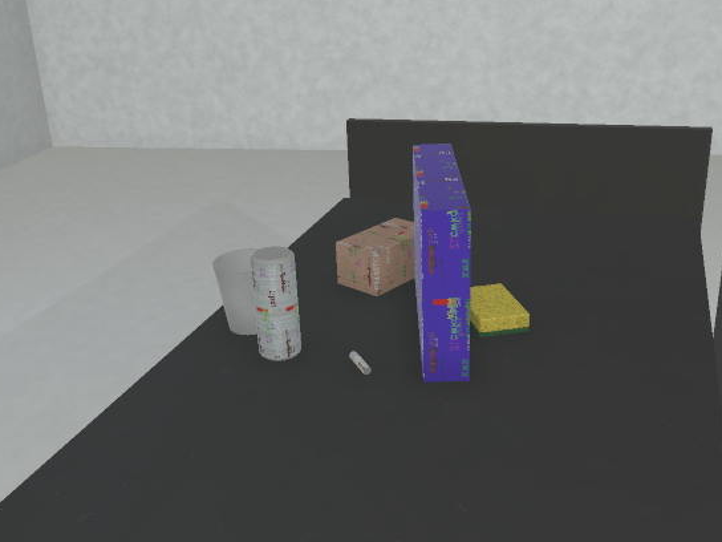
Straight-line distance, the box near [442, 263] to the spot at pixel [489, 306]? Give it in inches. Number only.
8.0
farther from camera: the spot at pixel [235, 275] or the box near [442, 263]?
spot at pixel [235, 275]
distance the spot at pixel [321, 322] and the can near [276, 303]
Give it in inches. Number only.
5.6
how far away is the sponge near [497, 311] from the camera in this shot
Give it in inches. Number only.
41.5
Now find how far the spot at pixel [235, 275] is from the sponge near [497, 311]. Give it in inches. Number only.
13.2
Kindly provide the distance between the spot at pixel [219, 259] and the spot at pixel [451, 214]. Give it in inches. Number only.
14.1
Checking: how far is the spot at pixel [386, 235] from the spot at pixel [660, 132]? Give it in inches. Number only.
22.5
